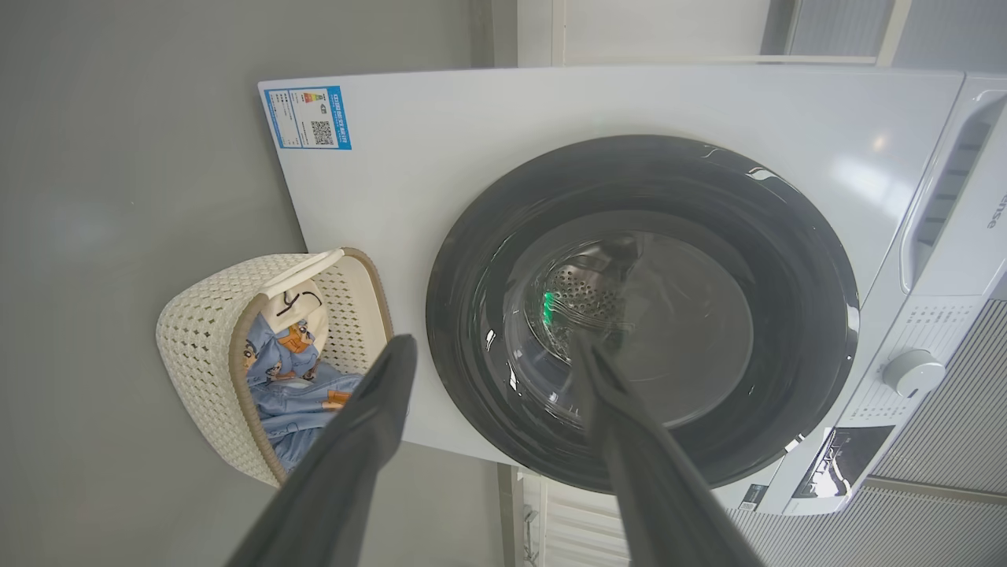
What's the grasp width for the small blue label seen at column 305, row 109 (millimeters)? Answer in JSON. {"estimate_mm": 65}
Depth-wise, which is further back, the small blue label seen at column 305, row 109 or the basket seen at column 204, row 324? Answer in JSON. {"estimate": "small blue label"}
